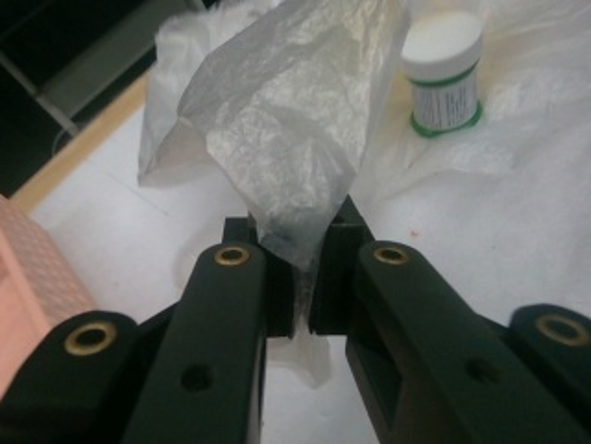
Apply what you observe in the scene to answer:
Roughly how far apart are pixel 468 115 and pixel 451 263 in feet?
0.298

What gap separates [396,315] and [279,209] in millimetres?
36

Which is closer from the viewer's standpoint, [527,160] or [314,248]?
[314,248]

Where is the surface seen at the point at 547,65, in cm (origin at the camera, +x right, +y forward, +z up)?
(14.7, 24.4, 9.1)

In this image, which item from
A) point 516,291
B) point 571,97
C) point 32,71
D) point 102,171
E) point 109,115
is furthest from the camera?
point 32,71

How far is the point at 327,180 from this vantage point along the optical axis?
8.8 cm

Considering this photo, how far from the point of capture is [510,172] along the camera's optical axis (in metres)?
0.211

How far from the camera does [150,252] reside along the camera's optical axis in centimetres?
26.7

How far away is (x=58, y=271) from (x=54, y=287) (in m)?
0.049

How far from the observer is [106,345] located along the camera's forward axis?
0.185 ft

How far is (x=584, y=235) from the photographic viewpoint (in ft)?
0.595

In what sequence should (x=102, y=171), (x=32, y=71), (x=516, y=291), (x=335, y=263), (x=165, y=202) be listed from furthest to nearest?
(x=32, y=71) → (x=102, y=171) → (x=165, y=202) → (x=516, y=291) → (x=335, y=263)

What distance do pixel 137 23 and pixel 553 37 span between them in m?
1.687

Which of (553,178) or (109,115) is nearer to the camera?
(553,178)

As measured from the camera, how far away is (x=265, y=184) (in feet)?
0.293

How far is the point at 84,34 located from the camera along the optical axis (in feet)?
4.725

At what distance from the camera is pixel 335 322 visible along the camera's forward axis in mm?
92

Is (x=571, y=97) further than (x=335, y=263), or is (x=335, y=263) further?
(x=571, y=97)

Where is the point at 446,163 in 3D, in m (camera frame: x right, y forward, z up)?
(0.082, 0.227, 0.032)

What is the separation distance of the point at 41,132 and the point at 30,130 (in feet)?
0.123

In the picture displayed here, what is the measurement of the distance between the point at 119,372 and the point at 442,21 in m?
0.230

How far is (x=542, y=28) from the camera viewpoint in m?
0.263

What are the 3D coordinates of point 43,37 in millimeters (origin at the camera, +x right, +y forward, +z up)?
(-889, 1339, 649)
